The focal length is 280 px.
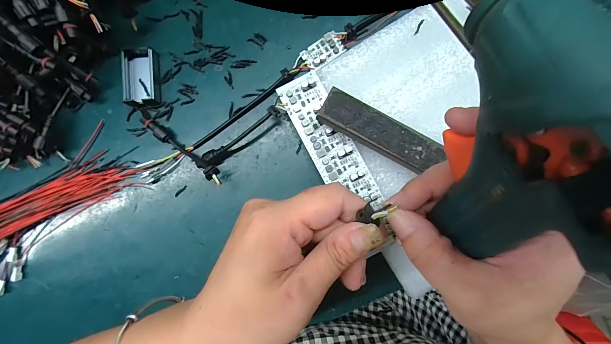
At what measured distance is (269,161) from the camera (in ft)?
0.90

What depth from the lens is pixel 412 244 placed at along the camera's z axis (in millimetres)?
140

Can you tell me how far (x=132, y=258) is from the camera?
0.27 meters

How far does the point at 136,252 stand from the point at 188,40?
214mm

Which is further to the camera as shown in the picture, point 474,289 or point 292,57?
point 292,57

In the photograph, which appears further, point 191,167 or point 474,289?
point 191,167

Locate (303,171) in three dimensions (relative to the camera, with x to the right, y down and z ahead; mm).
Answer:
(-2, 0, 274)

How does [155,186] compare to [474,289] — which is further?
[155,186]

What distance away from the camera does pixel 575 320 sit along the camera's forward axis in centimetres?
57.2

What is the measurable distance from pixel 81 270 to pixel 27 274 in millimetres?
51

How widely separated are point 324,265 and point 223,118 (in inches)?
7.42

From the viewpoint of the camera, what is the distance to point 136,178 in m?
0.27

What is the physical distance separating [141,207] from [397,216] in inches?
9.61

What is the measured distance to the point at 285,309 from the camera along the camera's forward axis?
132mm

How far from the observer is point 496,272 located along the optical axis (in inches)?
5.17

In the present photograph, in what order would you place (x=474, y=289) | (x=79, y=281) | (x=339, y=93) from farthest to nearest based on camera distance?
(x=79, y=281)
(x=339, y=93)
(x=474, y=289)

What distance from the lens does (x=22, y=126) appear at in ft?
0.79

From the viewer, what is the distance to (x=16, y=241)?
26.9 centimetres

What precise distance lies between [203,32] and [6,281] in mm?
303

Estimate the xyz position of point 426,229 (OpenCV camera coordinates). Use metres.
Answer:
(0.060, 0.028, 0.140)

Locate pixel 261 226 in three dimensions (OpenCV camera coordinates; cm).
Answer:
(-2.2, 2.7, 13.8)

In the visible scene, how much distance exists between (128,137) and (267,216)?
0.21 meters

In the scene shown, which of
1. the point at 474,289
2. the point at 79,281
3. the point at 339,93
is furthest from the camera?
the point at 79,281
